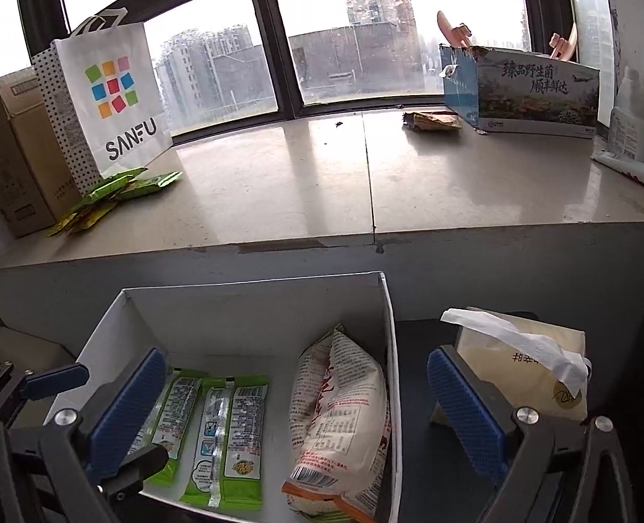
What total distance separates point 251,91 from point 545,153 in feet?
2.339

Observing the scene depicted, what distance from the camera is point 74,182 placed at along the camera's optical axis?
1.867 ft

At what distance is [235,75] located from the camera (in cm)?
72.0

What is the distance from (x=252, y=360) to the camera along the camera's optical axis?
349 millimetres

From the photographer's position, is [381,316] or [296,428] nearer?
[296,428]

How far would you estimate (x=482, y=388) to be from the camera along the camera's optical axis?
8.3 cm

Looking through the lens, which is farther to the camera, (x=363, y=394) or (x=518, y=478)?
(x=363, y=394)

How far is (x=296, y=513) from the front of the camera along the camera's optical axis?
8.32 inches

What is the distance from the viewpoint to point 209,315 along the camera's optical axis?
12.47 inches

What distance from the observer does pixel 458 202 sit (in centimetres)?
32.3

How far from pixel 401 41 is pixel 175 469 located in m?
0.920

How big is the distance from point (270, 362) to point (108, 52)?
0.779m

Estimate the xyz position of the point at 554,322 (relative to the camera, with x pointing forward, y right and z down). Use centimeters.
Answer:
(35.1, 32.9, 8.5)

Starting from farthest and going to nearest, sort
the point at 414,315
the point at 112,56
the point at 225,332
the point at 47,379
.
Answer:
the point at 112,56 → the point at 414,315 → the point at 225,332 → the point at 47,379

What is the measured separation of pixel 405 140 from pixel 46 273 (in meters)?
0.688

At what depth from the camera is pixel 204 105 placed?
0.780 m

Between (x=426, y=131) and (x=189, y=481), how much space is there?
2.048 ft

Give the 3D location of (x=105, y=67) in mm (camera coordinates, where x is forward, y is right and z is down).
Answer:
(511, -500, -464)

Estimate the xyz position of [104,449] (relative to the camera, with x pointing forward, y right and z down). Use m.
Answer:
(0.058, -0.057, 0.051)

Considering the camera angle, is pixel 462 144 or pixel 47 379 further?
pixel 462 144

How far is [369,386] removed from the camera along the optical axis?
0.735 feet

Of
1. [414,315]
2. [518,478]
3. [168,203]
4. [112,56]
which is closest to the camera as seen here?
[518,478]

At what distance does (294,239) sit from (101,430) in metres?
0.271
